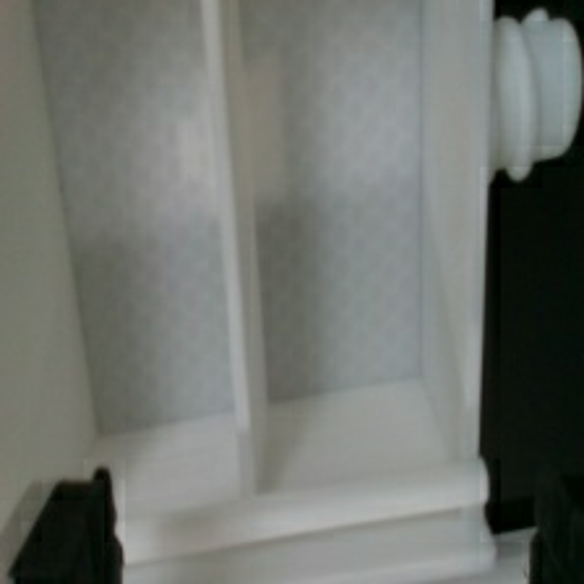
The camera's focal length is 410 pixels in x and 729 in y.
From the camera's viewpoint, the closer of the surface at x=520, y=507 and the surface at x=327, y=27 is the surface at x=327, y=27.
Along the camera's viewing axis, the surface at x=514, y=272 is 150 millimeters out.
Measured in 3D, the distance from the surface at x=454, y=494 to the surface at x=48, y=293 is 125 millimeters.
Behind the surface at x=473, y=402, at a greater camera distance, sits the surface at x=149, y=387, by 44 millimeters.
